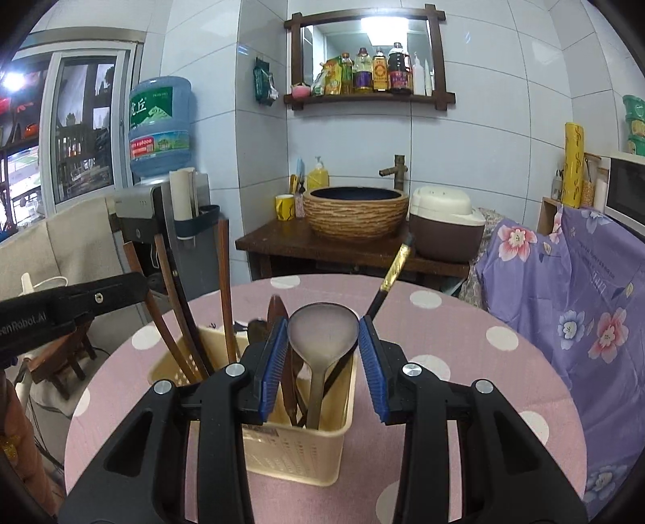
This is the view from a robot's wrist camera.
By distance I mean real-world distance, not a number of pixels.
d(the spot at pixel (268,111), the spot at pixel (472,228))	91 cm
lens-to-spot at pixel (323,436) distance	11 cm
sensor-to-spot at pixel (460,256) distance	62 cm
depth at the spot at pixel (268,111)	91 cm
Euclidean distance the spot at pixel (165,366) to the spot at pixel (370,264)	63 cm
